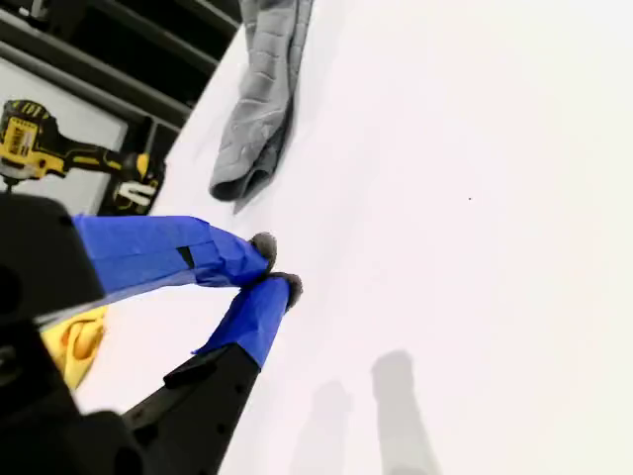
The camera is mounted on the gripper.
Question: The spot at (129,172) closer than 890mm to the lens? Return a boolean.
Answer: True

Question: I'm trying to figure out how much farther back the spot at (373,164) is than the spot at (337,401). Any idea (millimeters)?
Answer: 39mm.

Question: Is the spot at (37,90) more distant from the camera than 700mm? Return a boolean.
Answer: True

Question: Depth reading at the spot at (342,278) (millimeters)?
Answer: 216mm.

